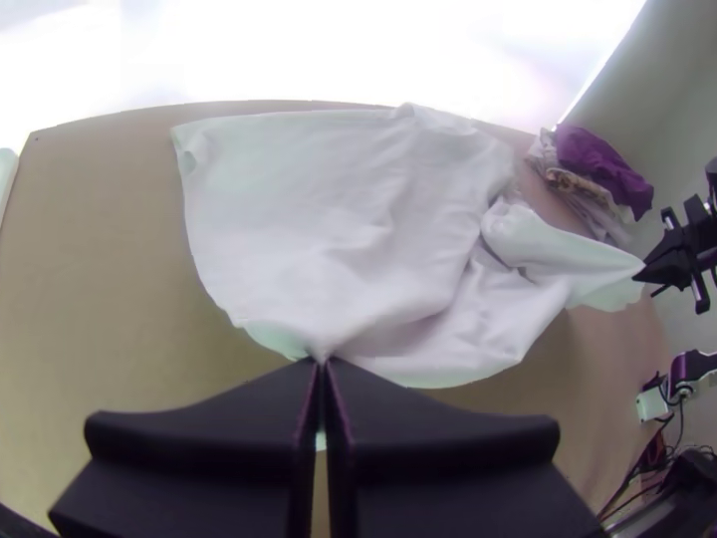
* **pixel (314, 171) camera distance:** 42 cm
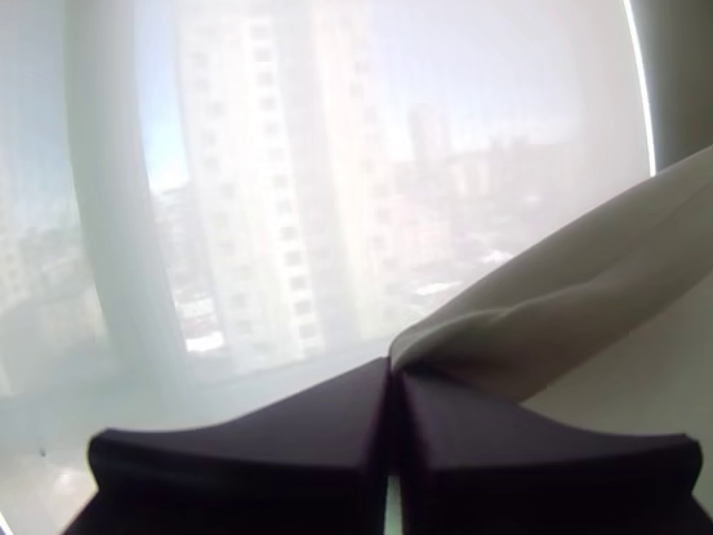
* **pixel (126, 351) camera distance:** 73 cm
